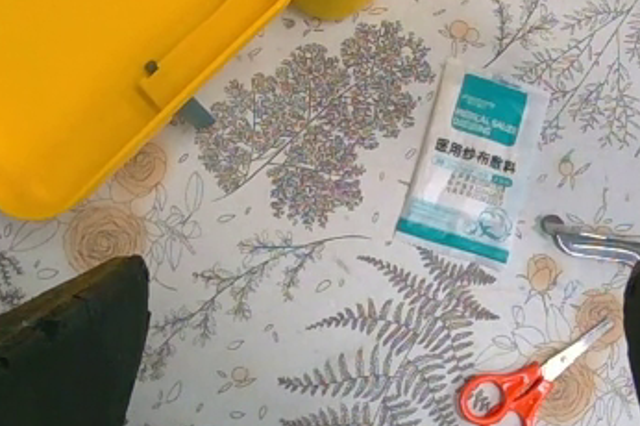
Test: the gauze dressing sachet seen at <487, 117> width greater than 0.078 metres? Answer yes or no.
no
Please estimate the real-world length of the gauze dressing sachet seen at <487, 117>, taking its longest visible dimension. Use meters.
0.095
The gauze dressing sachet seen at <487, 117> — depth in meters?
0.422
